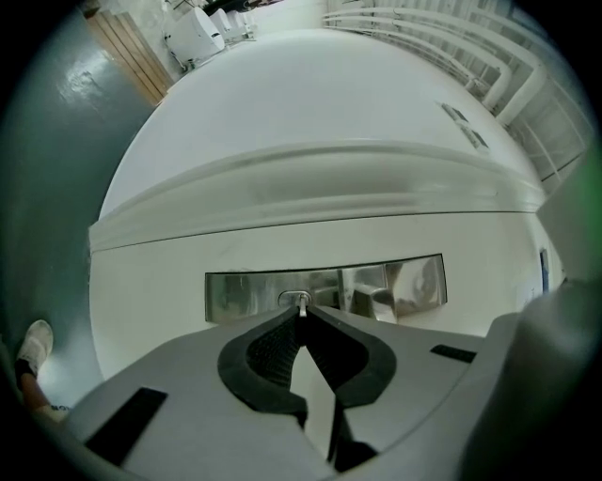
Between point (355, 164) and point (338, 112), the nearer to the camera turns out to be point (355, 164).
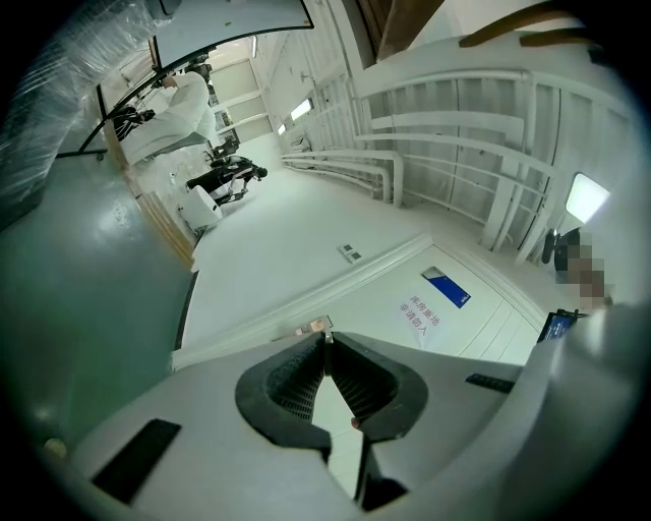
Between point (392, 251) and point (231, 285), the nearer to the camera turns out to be point (392, 251).
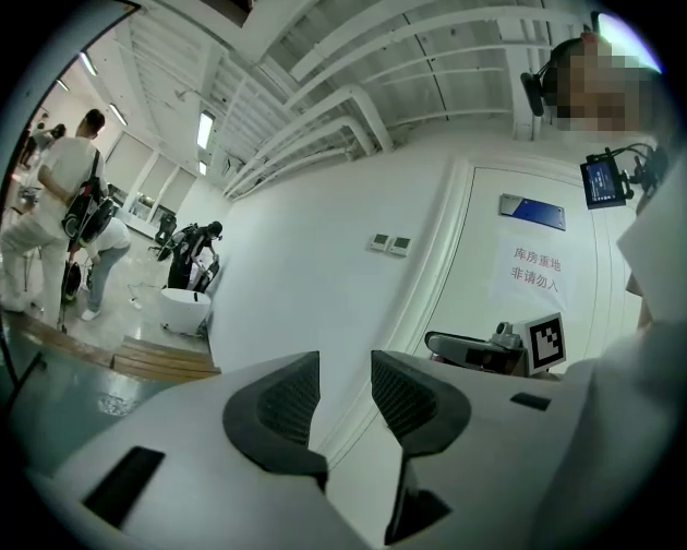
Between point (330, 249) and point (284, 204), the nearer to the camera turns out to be point (330, 249).
